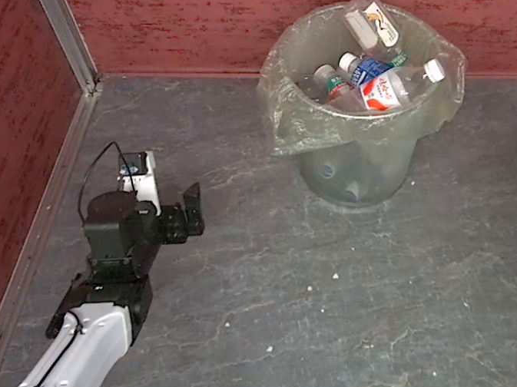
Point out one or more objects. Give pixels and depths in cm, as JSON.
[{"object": "grey plastic waste bin", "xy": [355, 160], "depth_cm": 91.6}, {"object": "clear plastic bin liner", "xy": [296, 118], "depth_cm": 82.0}]
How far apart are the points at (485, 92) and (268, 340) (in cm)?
69.8
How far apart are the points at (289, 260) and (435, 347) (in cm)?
27.8
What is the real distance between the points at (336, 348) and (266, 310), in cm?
12.8
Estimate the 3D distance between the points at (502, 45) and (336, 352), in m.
0.724
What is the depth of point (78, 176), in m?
1.088
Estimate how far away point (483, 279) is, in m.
0.944
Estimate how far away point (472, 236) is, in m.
0.995
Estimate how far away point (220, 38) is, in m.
1.189
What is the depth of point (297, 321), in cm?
89.5
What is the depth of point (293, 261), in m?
0.964
